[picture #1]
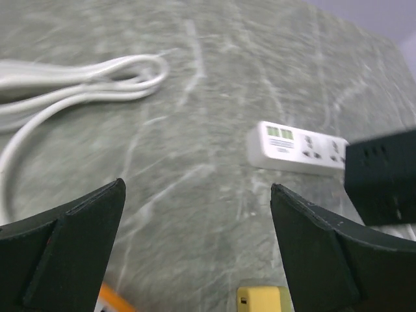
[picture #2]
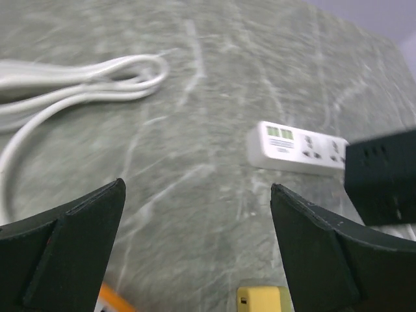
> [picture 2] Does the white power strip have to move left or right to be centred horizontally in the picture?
left
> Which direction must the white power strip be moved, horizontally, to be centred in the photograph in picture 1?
left
